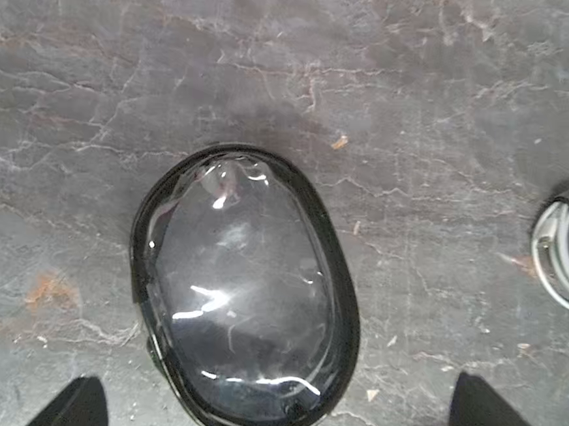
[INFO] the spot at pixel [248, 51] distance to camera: 7.9 in
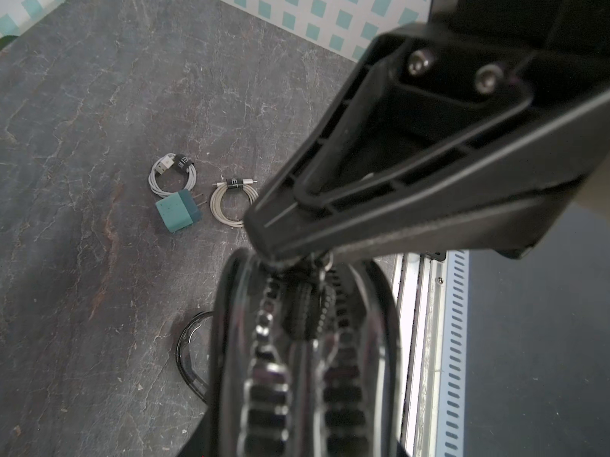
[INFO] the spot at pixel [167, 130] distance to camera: 15.8 in
